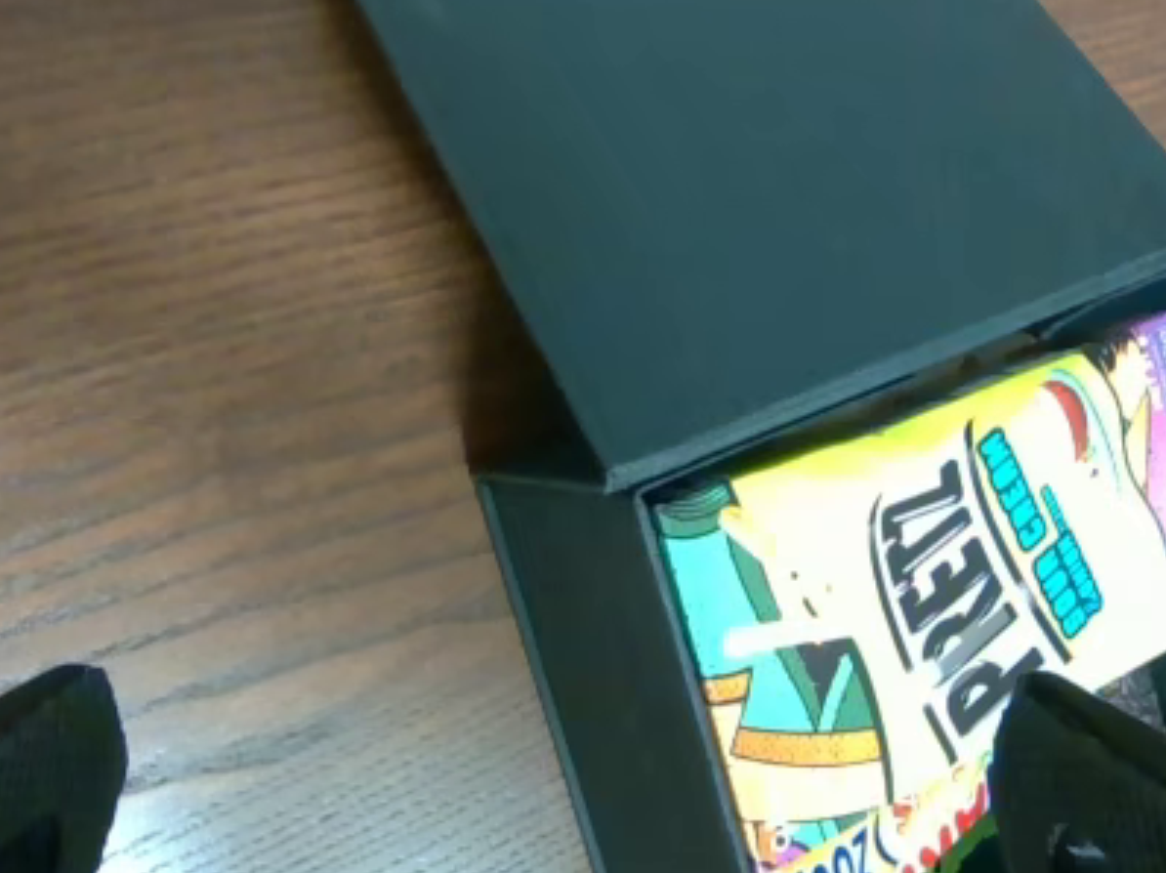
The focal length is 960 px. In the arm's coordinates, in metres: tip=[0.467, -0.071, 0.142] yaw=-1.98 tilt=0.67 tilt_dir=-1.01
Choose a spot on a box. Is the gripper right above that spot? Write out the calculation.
Box: at (812, 177)
Where the gripper would land: (296, 562)
Offset right in the picture ≈ 0.104 m
Offset up in the picture ≈ 0.092 m
Picture right, in the arm's axes = (cos(yaw), sin(yaw)) = (cos(-1.98), sin(-1.98)) = (-0.398, -0.917)
Picture up, in the arm's axes = (-sin(yaw), cos(yaw)) = (0.917, -0.398)
Move = offset right × picture right + offset up × picture up = 0.104 × (-0.398, -0.917) + 0.092 × (0.917, -0.398) = (0.043, -0.132) m
New position = tip + move = (0.467, -0.071) + (0.043, -0.132) = (0.510, -0.203) m
Distance to move = √(0.043² + (-0.132)²) = 0.139 m
Lined up (within 0.02 m)? 0.139 ≥ 0.02, so no
